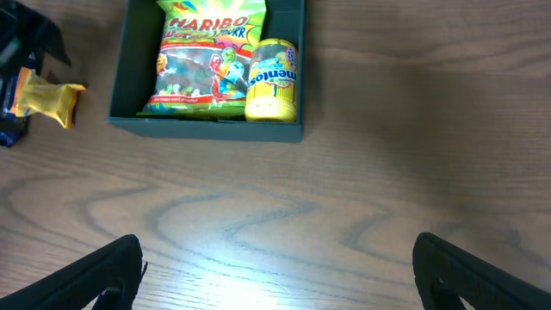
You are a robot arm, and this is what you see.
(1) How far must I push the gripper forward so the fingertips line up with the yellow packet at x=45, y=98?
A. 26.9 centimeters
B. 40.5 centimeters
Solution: A
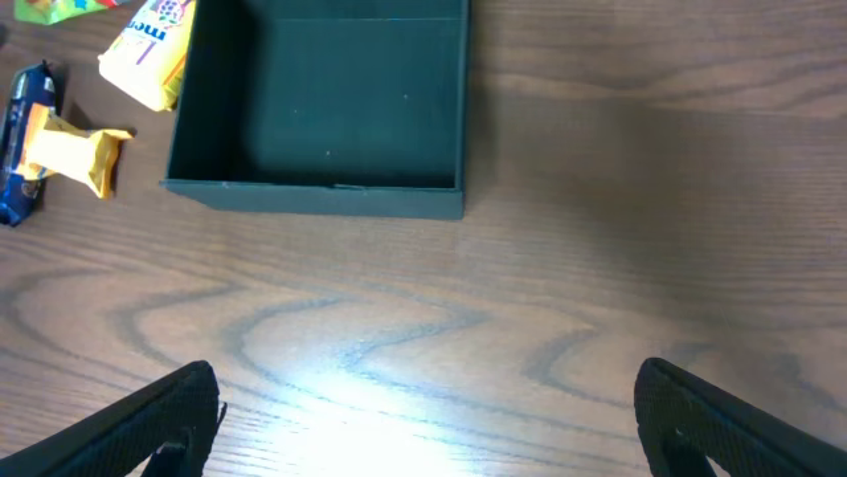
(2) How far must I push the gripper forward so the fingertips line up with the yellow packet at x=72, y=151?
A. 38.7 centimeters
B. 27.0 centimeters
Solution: B
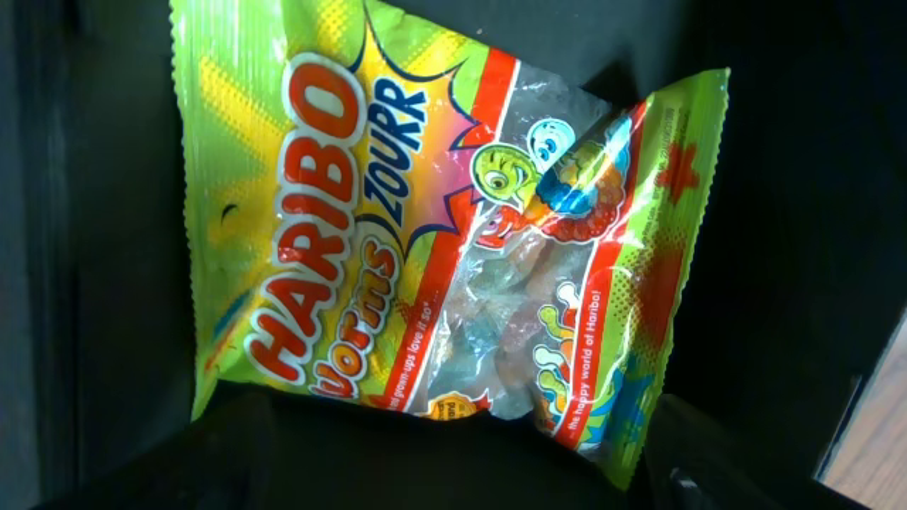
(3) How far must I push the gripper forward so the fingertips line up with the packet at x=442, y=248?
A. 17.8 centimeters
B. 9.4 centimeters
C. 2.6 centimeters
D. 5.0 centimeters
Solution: D
